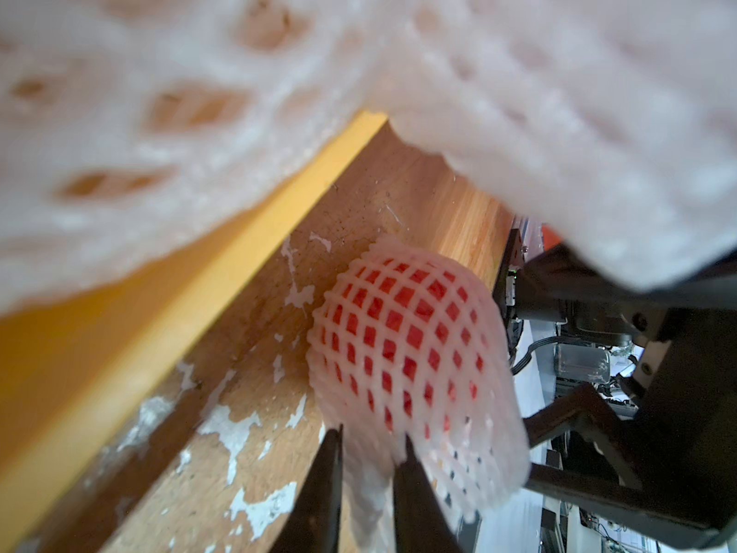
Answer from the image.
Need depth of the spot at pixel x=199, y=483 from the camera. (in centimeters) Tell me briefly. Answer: Measured from the camera, the spot at pixel x=199, y=483 is 10.3 cm away.
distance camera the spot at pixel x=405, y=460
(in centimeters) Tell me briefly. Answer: The distance between the lens and the spot at pixel x=405, y=460 is 7.9 cm.
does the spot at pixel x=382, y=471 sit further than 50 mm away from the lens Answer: Yes.
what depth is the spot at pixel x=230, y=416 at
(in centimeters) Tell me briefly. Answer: The range from the camera to the spot at pixel x=230, y=416 is 11.1 cm.
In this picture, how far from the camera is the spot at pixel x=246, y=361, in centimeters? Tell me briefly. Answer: The spot at pixel x=246, y=361 appears at a camera distance of 11.6 cm.
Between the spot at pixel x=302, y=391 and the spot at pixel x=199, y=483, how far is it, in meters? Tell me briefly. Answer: The spot at pixel x=199, y=483 and the spot at pixel x=302, y=391 are 0.046 m apart.
